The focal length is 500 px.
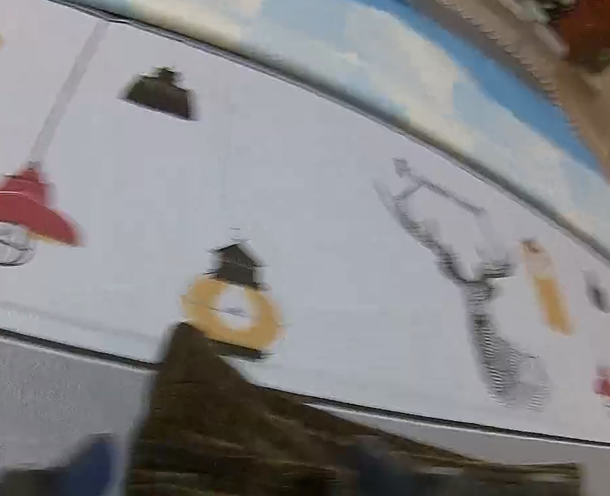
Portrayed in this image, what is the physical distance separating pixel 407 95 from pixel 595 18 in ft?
3.424

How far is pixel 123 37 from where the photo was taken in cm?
38.0

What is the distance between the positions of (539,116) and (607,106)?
544 millimetres

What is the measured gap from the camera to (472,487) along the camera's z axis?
86mm

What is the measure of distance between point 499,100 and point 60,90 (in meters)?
0.757

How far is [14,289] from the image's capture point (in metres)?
0.210

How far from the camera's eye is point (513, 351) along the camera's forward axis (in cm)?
40.9

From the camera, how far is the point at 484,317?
1.347 feet

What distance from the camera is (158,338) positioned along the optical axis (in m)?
0.239

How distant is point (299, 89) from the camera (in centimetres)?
46.6

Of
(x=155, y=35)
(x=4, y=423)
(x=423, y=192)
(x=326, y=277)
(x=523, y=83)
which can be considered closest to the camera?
(x=4, y=423)

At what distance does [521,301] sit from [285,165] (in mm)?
274

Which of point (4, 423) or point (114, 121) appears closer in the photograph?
point (4, 423)

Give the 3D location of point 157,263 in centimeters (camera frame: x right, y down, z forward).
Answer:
(-8.1, 0.7, 26.6)

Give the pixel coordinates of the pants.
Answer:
(224, 445)

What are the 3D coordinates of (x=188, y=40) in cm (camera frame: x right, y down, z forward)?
(-10.1, -19.5, 42.4)

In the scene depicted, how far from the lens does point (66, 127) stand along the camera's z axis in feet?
0.947

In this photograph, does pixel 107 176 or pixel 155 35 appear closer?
pixel 107 176
